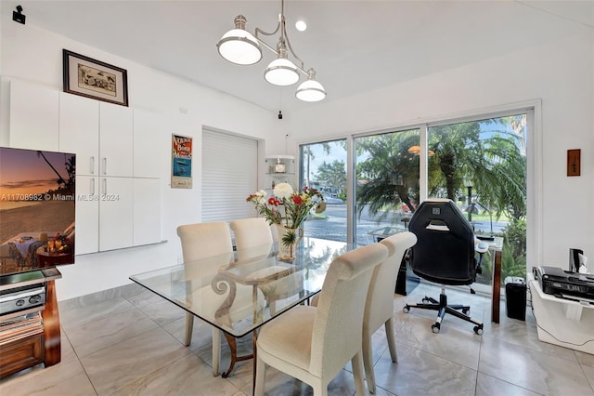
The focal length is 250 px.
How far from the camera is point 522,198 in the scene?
9.12 feet

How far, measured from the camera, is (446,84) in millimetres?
3070

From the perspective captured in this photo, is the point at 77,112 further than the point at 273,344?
Yes

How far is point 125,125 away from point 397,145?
136 inches

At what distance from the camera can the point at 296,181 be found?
4.57 m

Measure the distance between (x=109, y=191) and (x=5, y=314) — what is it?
1352mm

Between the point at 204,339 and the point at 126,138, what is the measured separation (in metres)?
2.30

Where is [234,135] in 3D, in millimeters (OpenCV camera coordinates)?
(-1069, -1069, 4266)

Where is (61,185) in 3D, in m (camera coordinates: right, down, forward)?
(-1.91, -0.10, 2.03)

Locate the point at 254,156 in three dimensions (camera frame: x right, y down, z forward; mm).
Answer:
(-794, -776, 4695)

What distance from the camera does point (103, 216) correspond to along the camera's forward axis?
2.66 meters

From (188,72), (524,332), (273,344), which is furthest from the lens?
(188,72)

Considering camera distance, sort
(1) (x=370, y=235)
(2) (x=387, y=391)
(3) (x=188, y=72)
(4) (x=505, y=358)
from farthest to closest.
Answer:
(1) (x=370, y=235)
(3) (x=188, y=72)
(4) (x=505, y=358)
(2) (x=387, y=391)

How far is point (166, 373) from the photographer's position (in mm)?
1726

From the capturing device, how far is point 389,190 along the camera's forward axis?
3650mm

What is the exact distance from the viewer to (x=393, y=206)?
3.61 meters

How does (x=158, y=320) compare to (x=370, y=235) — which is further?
(x=370, y=235)

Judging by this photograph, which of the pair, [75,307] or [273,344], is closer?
[273,344]

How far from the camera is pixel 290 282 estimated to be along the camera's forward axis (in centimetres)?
178

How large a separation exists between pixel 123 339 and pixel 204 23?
9.43 ft

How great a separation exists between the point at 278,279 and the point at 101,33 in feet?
9.58

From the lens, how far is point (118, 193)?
2768 mm

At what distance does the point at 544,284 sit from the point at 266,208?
7.83ft
